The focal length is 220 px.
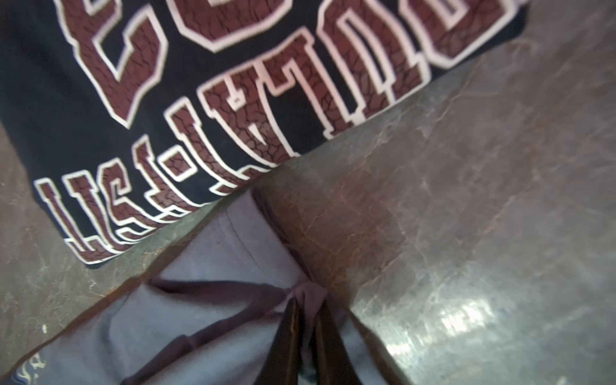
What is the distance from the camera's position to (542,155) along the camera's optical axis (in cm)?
8.7

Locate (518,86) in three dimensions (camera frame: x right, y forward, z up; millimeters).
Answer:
(88, 88, 39)

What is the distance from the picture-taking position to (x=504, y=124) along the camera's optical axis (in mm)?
90

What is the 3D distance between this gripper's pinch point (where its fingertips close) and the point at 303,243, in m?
0.03

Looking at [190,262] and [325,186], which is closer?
[325,186]

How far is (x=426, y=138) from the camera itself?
0.10m

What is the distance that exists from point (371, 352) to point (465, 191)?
0.283ft

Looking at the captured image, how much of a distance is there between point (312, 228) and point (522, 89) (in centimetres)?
10.6

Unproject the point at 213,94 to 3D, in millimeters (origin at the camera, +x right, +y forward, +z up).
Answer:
(-39, 92, 38)

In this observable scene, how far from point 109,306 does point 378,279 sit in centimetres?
19.2

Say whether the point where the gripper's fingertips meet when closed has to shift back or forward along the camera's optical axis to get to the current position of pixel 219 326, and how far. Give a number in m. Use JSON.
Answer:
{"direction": "forward", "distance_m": 0.034}

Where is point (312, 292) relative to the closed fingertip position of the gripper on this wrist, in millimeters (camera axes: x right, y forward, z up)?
(3, 4, 7)

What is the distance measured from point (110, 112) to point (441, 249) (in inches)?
7.18

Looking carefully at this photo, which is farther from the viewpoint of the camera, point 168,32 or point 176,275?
point 176,275

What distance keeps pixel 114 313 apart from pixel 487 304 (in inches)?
9.09

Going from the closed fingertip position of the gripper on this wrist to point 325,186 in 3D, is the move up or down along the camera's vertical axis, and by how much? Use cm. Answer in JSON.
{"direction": "up", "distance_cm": 5.2}

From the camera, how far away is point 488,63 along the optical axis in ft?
0.30

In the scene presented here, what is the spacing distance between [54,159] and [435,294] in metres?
0.22

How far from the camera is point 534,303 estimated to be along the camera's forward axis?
8.9cm

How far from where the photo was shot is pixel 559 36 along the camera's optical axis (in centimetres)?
8.3

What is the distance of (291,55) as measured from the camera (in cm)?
8.8

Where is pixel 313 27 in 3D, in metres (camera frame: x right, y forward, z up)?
(0.004, 0.086, 0.060)

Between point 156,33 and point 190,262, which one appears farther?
point 190,262

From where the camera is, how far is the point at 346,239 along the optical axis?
0.365ft

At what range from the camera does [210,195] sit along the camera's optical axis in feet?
0.37
